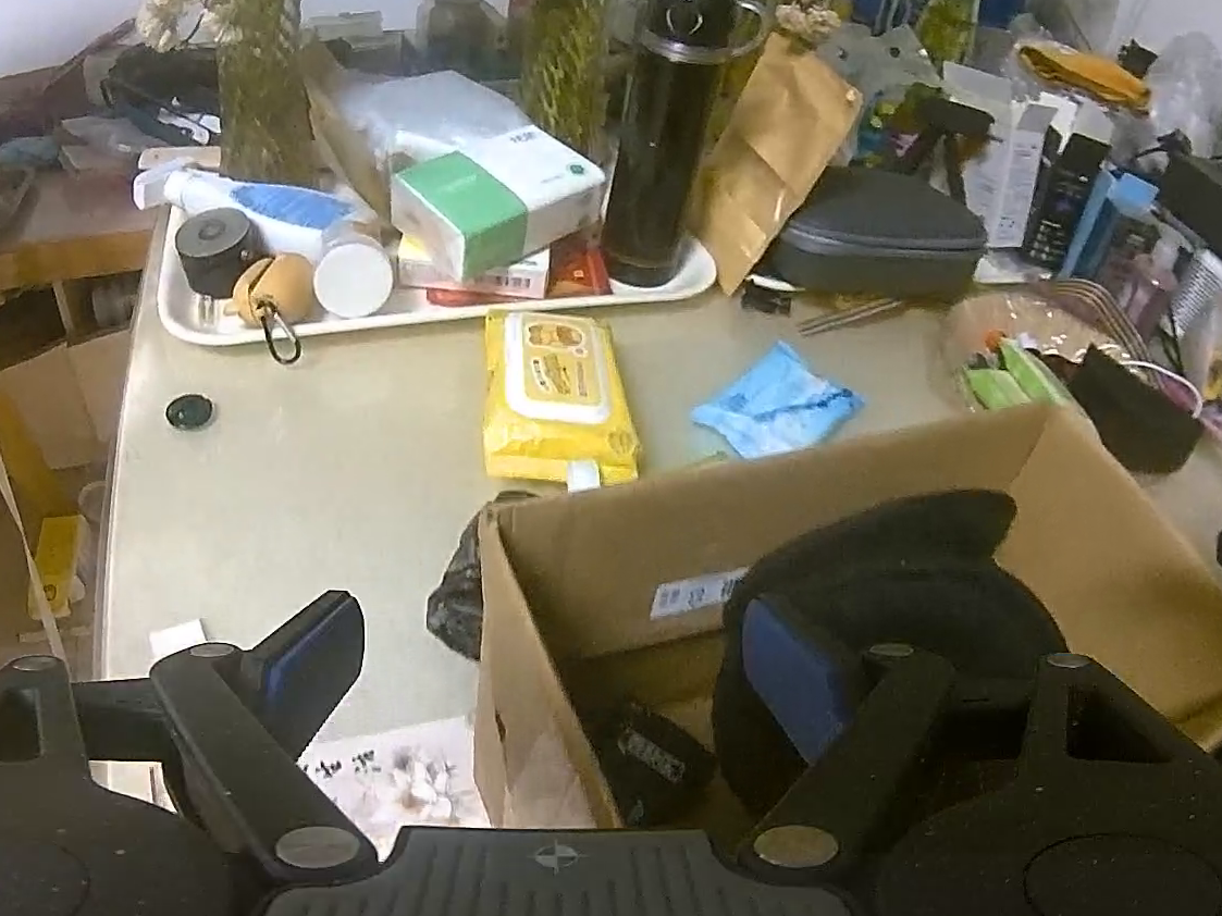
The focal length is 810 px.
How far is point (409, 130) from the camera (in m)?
0.611
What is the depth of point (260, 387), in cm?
49.7
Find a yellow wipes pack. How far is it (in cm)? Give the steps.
Position in the image: (558, 420)
Opposite edges: (486, 399), (625, 399)
Size in the image = 625 - 486 = 139 px
Real size ≈ 8.1 cm
Distance from the camera = focal length * real size / size in the image = 810 * 8.1 / 139 = 47.2 cm
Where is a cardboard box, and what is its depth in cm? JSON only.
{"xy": [606, 588], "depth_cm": 26.5}
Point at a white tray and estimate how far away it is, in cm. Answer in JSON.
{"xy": [189, 318], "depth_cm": 53.1}
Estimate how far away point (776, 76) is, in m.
0.612
